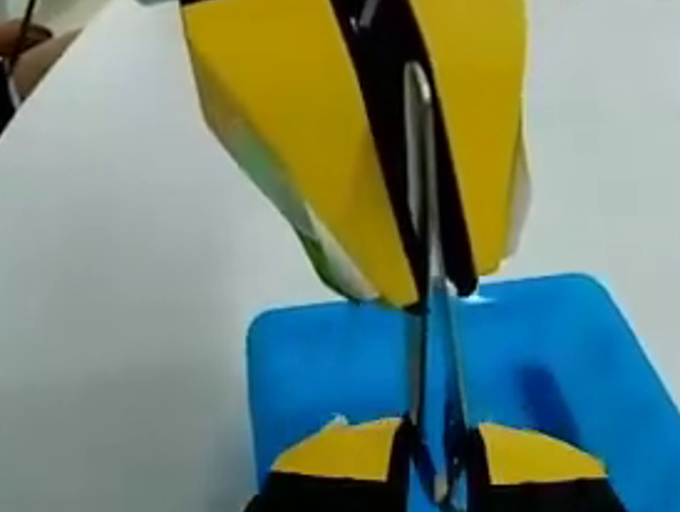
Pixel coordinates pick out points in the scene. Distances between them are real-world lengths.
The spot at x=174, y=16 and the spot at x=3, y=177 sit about 0.31 metres from each other.
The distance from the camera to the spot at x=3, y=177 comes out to 0.30 metres.
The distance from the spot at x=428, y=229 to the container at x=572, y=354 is 0.14 metres.
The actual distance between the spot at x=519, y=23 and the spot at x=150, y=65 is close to 0.42 metres.
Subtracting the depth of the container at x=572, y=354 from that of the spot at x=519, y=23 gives -0.11 metres.
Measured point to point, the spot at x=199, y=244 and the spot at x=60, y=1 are 3.75 metres apart.
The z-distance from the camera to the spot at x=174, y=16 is 0.52 metres.
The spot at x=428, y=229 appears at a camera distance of 0.07 metres.
